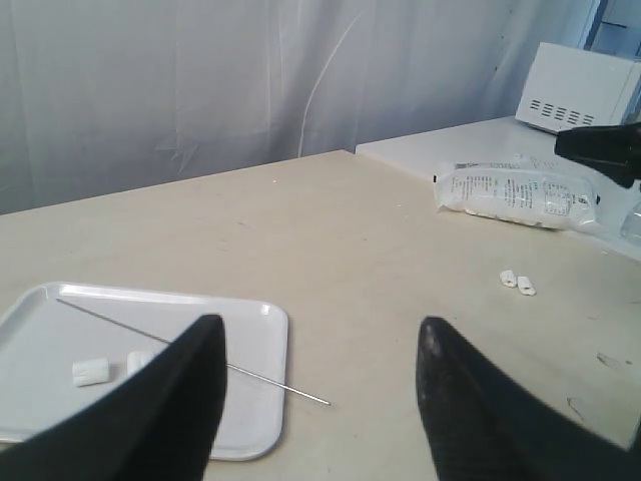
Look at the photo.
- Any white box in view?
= yes
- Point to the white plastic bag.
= (517, 195)
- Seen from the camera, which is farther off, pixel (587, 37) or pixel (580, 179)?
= pixel (587, 37)
